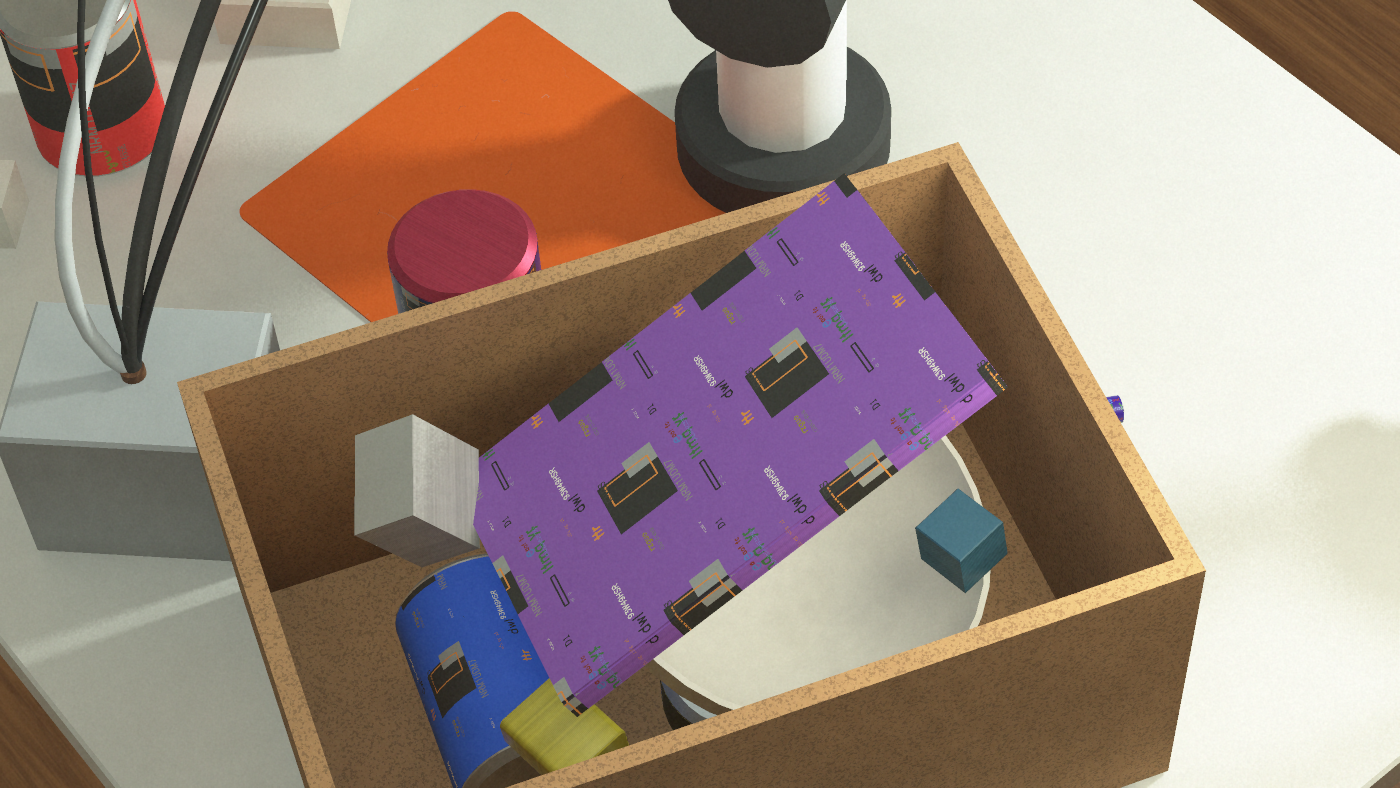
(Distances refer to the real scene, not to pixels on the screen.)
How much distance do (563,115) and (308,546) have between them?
12.97 inches

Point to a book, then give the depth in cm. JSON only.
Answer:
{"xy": [722, 441], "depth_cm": 121.4}

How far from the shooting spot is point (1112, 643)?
121.5cm

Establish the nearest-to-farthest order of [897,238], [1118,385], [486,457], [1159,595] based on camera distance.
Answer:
[1159,595] → [486,457] → [897,238] → [1118,385]

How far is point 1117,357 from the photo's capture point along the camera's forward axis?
1.48 meters

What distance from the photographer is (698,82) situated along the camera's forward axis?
61.31 inches

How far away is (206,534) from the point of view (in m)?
1.40

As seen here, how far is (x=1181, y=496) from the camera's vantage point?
142.5cm

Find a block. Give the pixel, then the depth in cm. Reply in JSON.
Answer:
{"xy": [416, 491], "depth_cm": 123.6}

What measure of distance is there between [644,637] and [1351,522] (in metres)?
0.42

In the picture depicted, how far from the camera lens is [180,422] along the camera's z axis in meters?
1.36

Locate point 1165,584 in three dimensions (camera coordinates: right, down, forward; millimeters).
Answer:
(195, 80, 1192)

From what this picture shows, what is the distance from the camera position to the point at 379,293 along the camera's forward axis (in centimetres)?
152.2

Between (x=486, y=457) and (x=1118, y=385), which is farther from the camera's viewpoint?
(x=1118, y=385)

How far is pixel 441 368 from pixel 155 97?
34.5 cm

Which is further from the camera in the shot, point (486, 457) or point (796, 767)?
point (486, 457)

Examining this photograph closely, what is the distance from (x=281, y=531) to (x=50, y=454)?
0.12m

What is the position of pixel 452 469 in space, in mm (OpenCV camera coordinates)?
(-110, 33, 1264)

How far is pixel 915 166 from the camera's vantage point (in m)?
1.34
